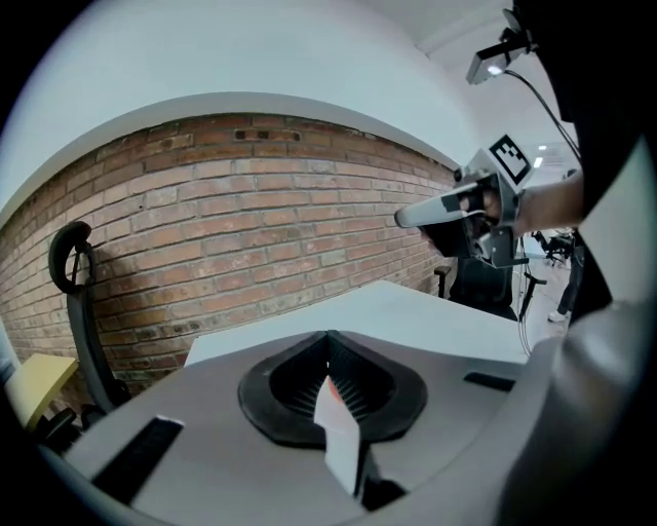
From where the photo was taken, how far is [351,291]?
2.109 feet

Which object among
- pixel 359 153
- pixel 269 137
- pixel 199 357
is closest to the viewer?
pixel 199 357

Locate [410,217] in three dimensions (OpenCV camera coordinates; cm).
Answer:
(9.7, -5.2, 16.8)

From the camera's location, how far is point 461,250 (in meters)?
0.18

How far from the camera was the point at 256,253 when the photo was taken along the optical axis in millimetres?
453

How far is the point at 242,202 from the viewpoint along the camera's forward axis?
413mm

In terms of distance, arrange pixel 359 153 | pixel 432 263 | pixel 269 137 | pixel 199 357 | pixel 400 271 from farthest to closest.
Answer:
pixel 432 263
pixel 400 271
pixel 359 153
pixel 269 137
pixel 199 357

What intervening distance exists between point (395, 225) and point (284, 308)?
2.087ft

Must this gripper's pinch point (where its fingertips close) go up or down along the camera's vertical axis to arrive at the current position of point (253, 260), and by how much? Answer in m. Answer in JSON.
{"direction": "up", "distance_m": 0.056}

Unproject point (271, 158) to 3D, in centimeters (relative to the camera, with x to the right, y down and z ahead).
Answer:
(-18.2, -33.0, 42.9)

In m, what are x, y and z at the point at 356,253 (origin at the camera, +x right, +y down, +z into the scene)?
(0.118, -0.033, 0.634)

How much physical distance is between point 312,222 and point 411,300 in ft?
1.45

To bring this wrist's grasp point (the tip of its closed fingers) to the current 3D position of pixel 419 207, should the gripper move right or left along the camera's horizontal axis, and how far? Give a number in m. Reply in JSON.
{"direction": "right", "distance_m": 0.097}

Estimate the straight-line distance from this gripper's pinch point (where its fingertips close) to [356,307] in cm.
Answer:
43.1

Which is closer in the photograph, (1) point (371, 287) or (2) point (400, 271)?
(1) point (371, 287)

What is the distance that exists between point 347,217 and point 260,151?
15.18 inches

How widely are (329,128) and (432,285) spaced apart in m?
1.17

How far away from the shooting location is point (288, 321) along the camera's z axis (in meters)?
0.48

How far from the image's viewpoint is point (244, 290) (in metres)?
0.45

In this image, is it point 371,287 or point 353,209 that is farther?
point 371,287

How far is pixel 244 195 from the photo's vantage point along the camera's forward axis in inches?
16.25

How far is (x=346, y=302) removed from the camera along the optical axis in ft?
1.83

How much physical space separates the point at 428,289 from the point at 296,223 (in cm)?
102.6

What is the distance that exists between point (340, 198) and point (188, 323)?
26.55 inches

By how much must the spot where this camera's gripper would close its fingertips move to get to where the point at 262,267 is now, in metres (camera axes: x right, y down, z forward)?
(-0.217, -0.033, 0.358)

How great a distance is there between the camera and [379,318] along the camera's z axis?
436 mm

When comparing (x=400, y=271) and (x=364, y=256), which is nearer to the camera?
(x=364, y=256)
